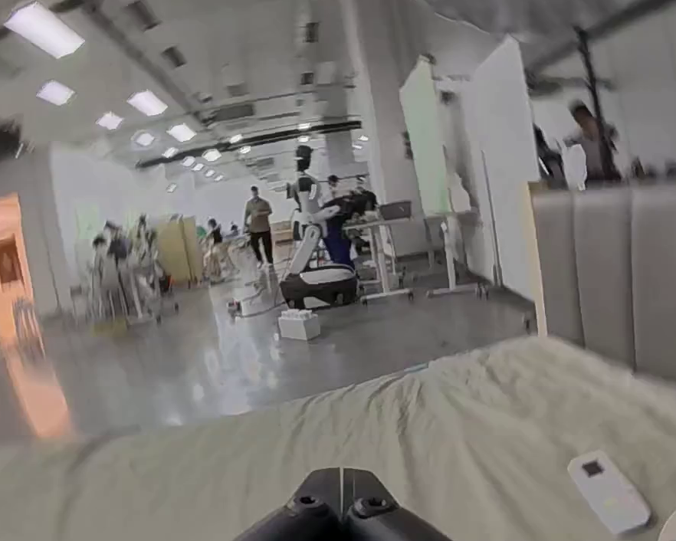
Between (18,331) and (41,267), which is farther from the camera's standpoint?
(41,267)

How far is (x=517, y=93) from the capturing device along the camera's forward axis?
225.2cm

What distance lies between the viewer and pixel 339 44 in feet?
21.264

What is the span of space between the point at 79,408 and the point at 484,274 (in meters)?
3.364

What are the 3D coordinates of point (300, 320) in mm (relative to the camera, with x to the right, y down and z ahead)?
(-273, 359, 3097)

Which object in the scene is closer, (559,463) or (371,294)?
(559,463)

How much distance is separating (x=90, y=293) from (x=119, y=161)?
250.1cm

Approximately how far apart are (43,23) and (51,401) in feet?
11.660

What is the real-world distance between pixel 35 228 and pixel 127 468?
6918 millimetres

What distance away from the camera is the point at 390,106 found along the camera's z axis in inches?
217.51

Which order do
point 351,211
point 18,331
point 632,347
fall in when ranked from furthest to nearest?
point 18,331
point 351,211
point 632,347

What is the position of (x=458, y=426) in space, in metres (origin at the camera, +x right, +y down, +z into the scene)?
(0.198, 0.255, 0.667)

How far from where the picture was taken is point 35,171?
587.1 centimetres

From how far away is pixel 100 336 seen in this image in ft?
16.721

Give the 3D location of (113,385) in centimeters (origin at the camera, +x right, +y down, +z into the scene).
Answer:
(-175.8, 88.6, 304.0)

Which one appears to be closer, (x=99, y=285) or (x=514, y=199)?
(x=514, y=199)

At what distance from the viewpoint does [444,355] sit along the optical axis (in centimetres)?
237.2

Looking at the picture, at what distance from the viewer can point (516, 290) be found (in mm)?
2924

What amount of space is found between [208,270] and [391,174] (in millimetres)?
3153

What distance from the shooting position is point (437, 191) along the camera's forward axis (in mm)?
3740

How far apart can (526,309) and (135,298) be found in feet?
15.770

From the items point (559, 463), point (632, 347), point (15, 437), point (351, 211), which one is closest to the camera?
point (559, 463)

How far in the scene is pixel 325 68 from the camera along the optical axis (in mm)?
6805
